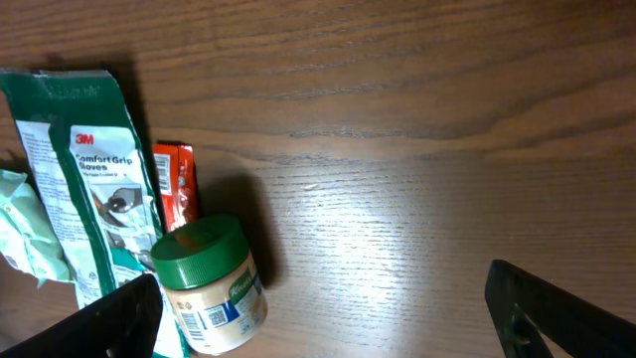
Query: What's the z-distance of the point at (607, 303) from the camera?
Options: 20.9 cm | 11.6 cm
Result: 20.9 cm
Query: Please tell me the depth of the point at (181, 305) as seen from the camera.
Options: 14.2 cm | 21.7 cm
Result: 21.7 cm
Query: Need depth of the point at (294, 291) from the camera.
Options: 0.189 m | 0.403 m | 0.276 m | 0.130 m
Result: 0.276 m
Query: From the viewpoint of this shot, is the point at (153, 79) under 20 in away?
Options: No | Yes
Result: Yes
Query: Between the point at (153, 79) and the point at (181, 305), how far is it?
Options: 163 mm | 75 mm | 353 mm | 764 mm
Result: 163 mm
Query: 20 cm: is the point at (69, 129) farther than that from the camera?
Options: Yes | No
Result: Yes
